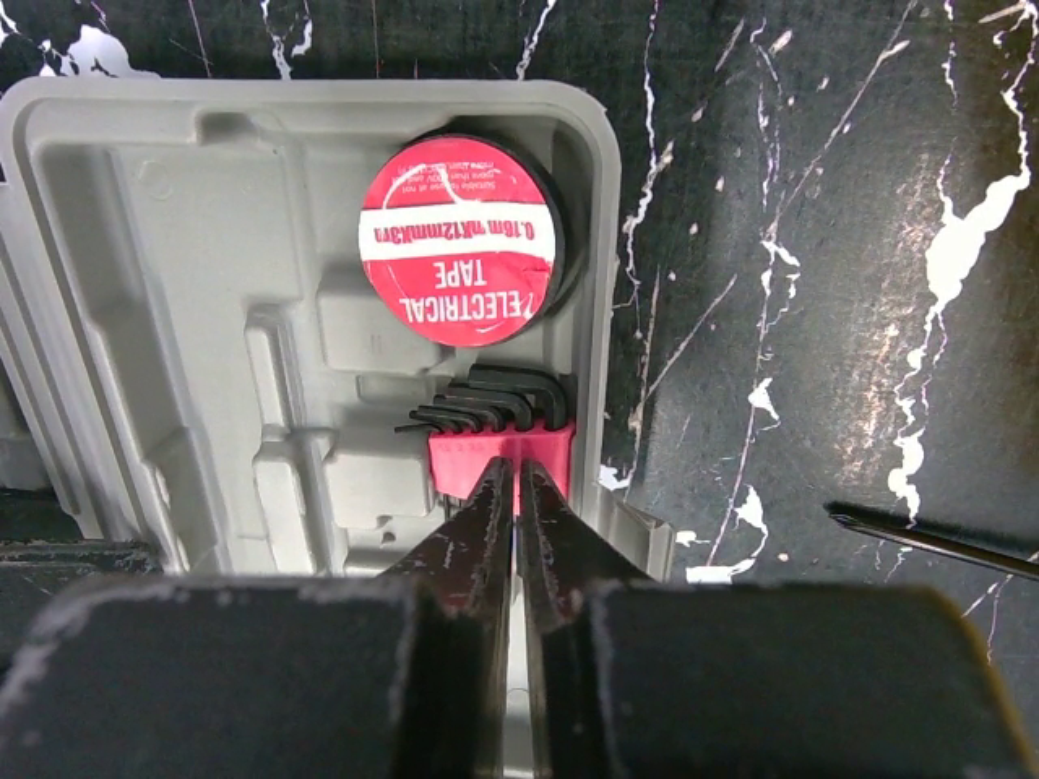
Input: Report the depth value at the red electrical tape roll. [meters] Leave out the unit.
Output: 0.125
Input: What's the red electrical tape roll's width in meters? Leave out the unit.
Output: 0.040
Input: Camera distance of the red hex key holder in meters? Leave out the unit.
Output: 0.150
